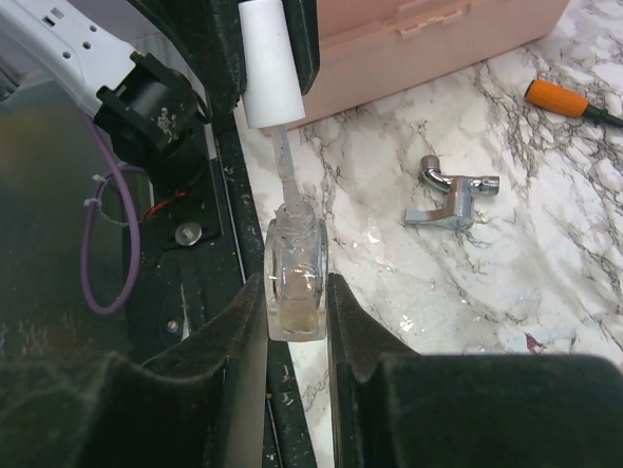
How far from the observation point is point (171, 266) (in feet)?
1.459

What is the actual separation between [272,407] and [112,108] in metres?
0.298

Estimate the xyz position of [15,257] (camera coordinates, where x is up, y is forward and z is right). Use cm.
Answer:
(-2.7, 48.2, -34.4)

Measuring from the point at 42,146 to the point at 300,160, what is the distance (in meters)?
0.359

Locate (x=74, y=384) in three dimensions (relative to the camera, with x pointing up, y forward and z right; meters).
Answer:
(-0.012, 0.034, -0.019)

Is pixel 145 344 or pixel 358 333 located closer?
pixel 358 333

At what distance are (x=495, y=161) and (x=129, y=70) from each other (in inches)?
14.92

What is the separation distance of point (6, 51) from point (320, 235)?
27.16 inches

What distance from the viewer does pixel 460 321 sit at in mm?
377

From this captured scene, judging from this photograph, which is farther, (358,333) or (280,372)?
(280,372)

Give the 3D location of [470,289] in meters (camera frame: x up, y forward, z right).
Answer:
(-0.053, 0.389, 0.150)

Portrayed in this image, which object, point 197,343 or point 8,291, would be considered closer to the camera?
point 197,343

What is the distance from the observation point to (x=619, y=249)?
385 mm

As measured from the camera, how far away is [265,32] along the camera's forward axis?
10.2 cm

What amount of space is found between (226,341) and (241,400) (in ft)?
0.040

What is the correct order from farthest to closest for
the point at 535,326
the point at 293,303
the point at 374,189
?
1. the point at 374,189
2. the point at 535,326
3. the point at 293,303

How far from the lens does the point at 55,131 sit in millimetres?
569

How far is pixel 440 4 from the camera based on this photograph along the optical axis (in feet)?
1.322

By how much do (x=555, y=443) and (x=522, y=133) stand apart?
50.1cm

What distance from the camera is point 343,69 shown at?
439 millimetres

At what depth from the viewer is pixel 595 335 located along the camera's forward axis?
0.354 meters

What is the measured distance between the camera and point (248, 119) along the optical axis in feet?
0.364

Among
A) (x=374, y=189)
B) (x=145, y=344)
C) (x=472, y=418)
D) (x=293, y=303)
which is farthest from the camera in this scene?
(x=374, y=189)
